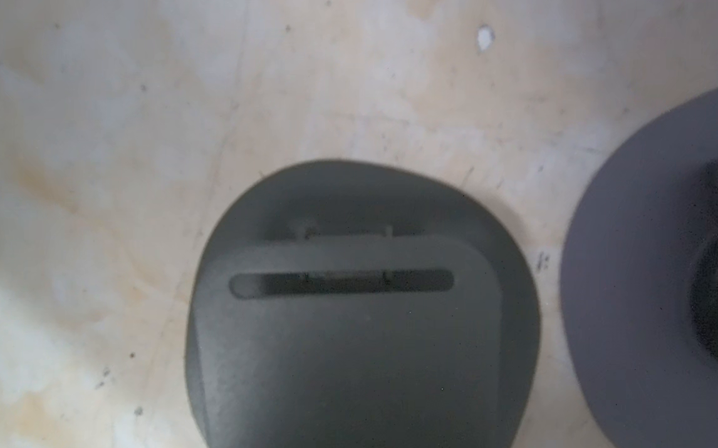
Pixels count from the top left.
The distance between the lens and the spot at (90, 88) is 10 cm.
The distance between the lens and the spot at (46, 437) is 10 cm.
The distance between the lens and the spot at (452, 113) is 9 cm.
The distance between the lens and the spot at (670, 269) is 9 cm.
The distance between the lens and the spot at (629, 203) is 9 cm.
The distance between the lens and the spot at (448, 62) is 10 cm.
